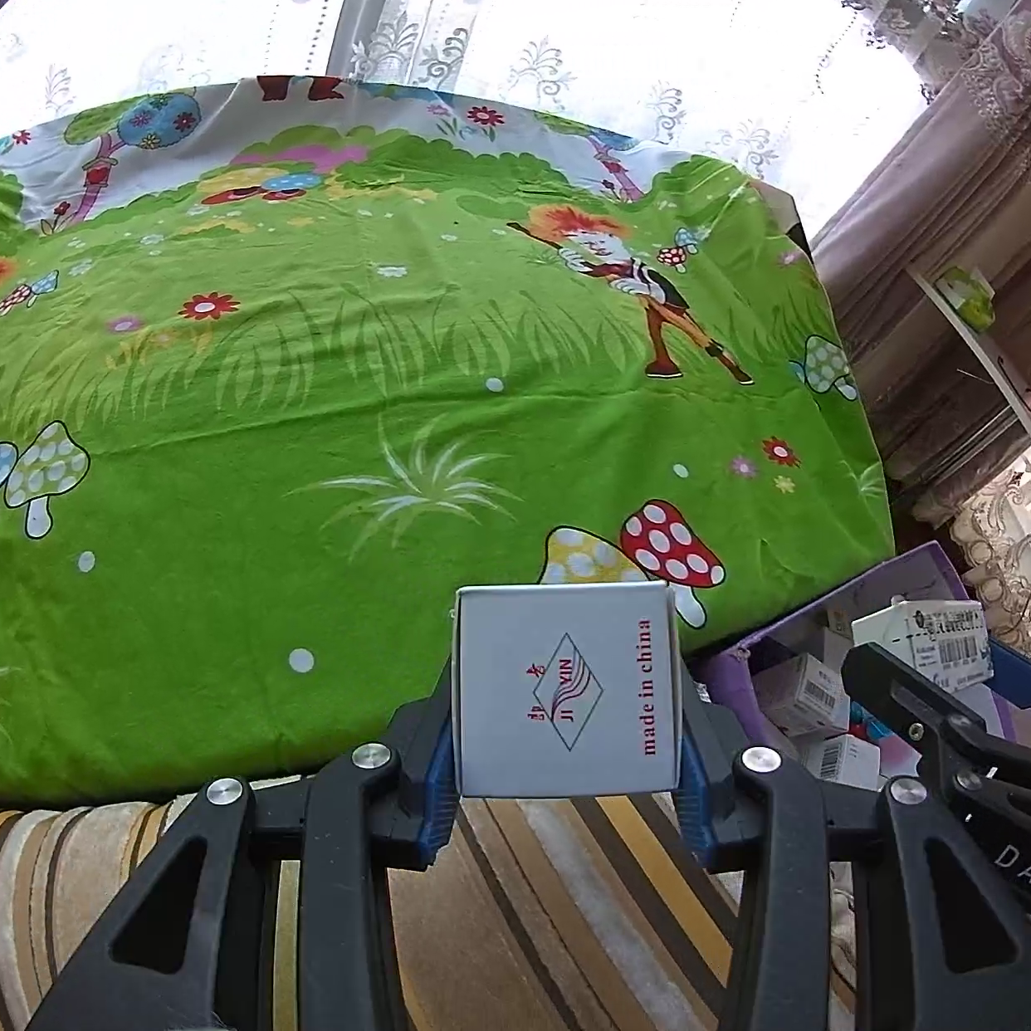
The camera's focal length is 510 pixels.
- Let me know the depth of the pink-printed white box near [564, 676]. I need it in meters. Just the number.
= 0.087
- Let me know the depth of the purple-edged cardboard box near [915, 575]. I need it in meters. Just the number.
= 0.404
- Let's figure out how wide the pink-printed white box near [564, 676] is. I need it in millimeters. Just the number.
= 40
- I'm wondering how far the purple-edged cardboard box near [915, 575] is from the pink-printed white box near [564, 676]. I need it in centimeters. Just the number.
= 46.2
